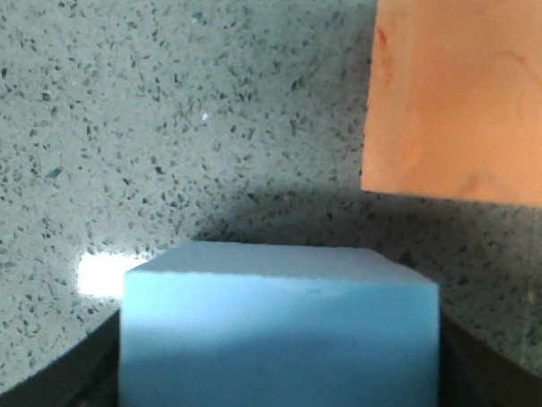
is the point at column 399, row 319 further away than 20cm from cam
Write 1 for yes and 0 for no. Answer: 0
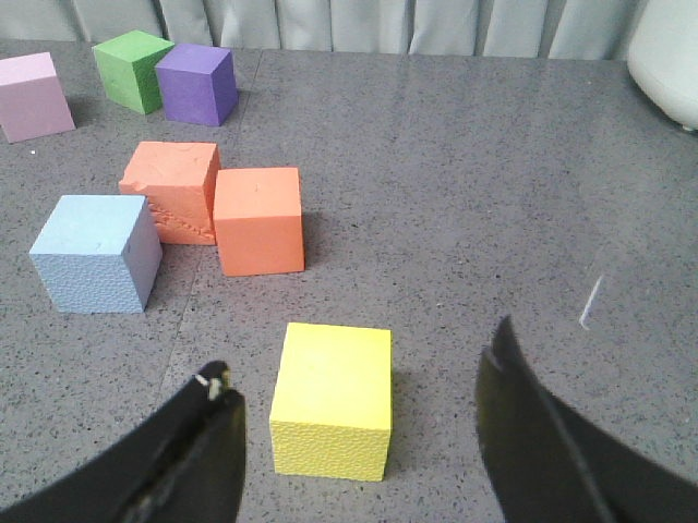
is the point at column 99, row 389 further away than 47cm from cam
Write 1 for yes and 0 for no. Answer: 0
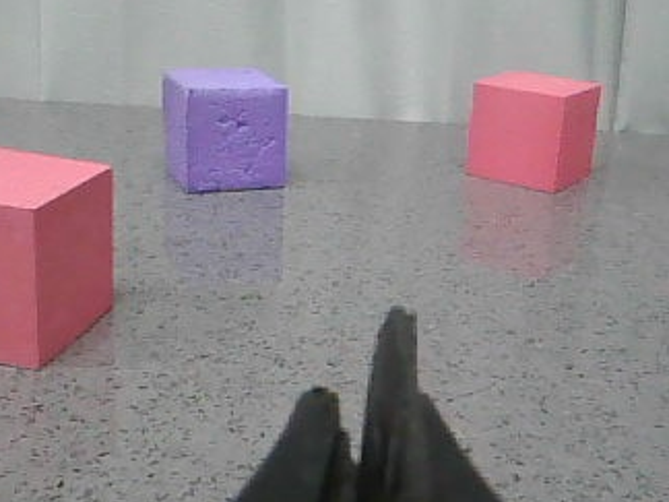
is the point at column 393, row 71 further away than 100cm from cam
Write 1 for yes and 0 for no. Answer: 0
